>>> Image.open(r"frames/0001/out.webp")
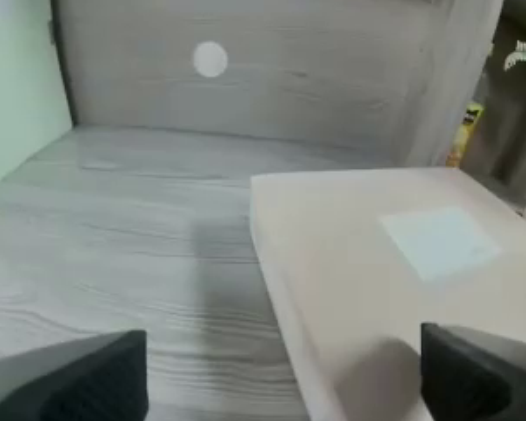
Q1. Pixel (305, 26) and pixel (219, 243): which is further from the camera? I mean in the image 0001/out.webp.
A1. pixel (305, 26)

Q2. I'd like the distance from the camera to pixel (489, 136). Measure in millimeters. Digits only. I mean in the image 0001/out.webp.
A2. 368

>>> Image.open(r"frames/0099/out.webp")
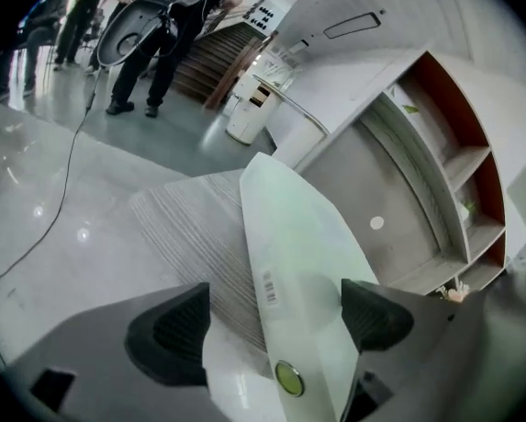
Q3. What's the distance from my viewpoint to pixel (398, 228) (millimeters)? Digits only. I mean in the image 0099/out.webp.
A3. 358

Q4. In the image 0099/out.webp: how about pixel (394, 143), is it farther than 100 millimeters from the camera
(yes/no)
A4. Yes.

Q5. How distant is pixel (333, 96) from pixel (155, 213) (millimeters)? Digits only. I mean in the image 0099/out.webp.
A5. 2369

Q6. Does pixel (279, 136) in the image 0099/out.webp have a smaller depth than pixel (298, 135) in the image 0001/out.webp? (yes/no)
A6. No.

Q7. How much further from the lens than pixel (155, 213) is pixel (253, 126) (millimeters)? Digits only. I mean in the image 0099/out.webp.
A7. 1379

